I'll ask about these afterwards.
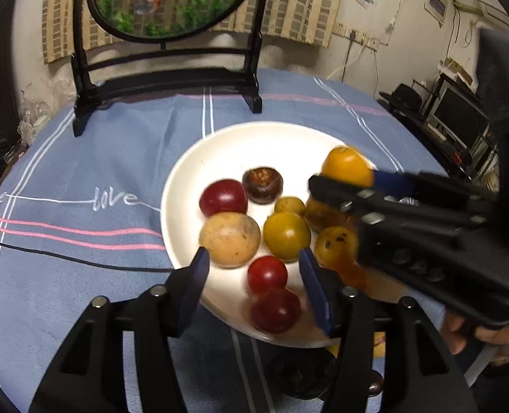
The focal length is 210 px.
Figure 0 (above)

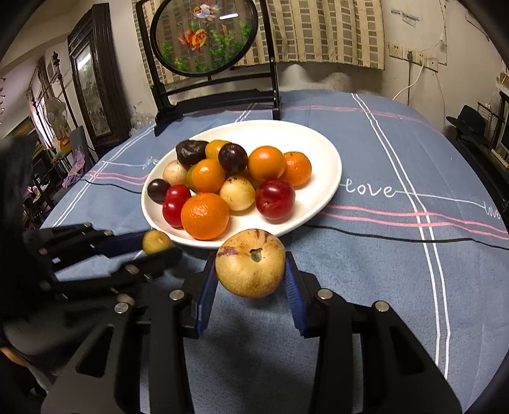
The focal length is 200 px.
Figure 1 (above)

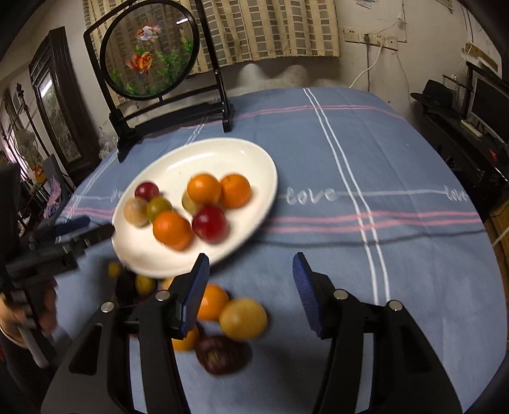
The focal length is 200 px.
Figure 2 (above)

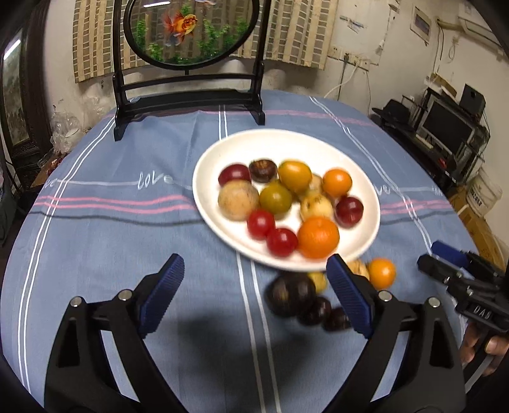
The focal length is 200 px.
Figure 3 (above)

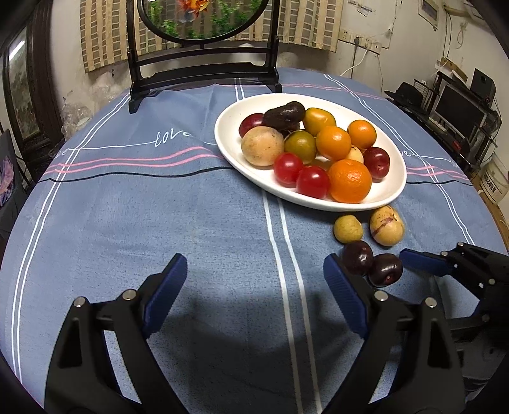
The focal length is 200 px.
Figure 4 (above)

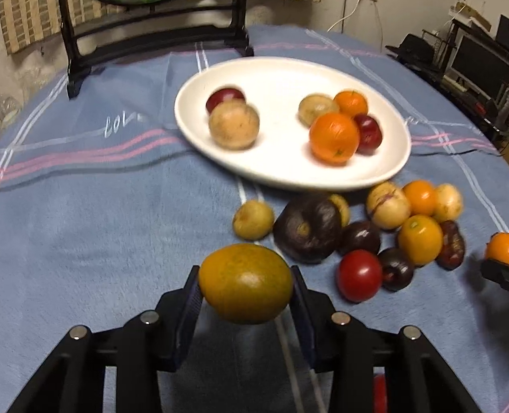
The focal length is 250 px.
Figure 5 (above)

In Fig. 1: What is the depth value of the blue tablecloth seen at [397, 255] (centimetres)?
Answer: 14.2 cm or so.
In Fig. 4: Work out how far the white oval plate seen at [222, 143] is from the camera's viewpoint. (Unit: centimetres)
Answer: 20.1 cm from the camera.
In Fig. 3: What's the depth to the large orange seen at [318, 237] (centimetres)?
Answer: It's 17.9 cm away.
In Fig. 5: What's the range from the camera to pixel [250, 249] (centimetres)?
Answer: Roughly 10.3 cm.
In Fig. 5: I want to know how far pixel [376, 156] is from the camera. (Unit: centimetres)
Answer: The depth is 23.1 cm.
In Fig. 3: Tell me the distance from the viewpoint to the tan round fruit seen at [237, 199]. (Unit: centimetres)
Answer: I'd estimate 20.4 cm.
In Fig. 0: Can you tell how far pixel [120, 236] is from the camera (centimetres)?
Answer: Around 16.2 cm.
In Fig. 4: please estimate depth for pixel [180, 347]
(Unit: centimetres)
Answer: It's about 9.9 cm away.
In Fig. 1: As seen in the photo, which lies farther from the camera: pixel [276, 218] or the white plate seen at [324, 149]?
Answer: That would be the white plate seen at [324, 149].
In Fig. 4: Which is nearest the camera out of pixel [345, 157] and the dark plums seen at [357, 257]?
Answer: The dark plums seen at [357, 257] are nearer.
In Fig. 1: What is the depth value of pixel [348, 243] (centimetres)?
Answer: Roughly 16.5 cm from the viewpoint.
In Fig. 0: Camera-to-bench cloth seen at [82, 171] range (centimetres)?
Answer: Approximately 20.2 cm.
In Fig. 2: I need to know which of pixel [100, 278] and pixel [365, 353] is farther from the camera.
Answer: Pixel [100, 278] is further away.
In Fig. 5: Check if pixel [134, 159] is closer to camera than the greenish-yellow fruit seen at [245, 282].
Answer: No
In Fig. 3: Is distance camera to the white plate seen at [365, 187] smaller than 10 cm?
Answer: No
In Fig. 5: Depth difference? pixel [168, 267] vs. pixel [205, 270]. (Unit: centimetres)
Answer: Pixel [168, 267] sits 5.6 cm further back.
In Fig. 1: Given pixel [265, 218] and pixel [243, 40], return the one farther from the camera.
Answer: I'd go with pixel [243, 40].
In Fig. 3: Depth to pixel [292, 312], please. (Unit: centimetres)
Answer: It's 14.3 cm away.
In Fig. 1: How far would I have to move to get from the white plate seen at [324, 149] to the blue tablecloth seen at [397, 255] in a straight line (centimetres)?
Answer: That's roughly 16.0 cm.
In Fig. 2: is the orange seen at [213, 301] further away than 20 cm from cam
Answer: No
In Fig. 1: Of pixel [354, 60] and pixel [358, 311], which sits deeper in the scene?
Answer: My answer is pixel [354, 60].
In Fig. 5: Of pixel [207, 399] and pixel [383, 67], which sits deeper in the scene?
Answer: Pixel [383, 67] is the more distant one.
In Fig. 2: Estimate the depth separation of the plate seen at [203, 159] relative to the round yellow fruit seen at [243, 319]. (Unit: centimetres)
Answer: My estimate is 20.1 cm.
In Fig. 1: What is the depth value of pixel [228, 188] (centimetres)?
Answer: Roughly 18.9 cm.
